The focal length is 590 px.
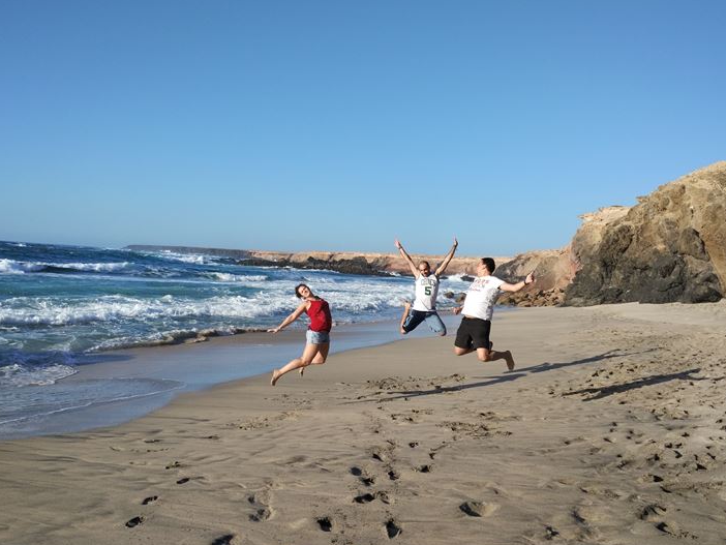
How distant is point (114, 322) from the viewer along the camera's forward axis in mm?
15561

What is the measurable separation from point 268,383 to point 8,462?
14.6 feet

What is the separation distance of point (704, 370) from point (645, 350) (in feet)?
8.54

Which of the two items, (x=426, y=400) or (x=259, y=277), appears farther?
(x=259, y=277)

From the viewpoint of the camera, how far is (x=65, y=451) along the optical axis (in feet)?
16.5

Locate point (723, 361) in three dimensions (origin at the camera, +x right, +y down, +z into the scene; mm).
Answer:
(5507, 1361, 9072)

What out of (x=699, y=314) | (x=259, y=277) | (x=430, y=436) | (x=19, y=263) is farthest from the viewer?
(x=259, y=277)

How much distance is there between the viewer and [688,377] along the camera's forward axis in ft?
26.2

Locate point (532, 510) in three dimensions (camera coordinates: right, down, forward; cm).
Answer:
(104, 147, 367)

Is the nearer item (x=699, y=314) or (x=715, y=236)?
(x=699, y=314)

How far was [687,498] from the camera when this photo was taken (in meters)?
3.80

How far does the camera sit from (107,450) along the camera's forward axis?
5.09m

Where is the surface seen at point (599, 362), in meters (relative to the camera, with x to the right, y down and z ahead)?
(3.92, 1.50, 9.85)

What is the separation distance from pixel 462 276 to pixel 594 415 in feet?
214

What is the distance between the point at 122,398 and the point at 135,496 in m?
4.08

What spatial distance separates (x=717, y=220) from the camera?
19.8 m

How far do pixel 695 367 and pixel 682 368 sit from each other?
0.19m

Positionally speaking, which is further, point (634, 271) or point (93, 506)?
point (634, 271)

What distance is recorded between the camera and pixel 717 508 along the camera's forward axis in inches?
143

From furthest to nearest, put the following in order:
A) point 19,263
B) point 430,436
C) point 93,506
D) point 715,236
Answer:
point 19,263 → point 715,236 → point 430,436 → point 93,506

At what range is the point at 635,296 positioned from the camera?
2277cm

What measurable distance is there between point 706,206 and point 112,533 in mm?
21815

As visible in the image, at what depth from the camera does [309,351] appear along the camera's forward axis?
26.3 feet
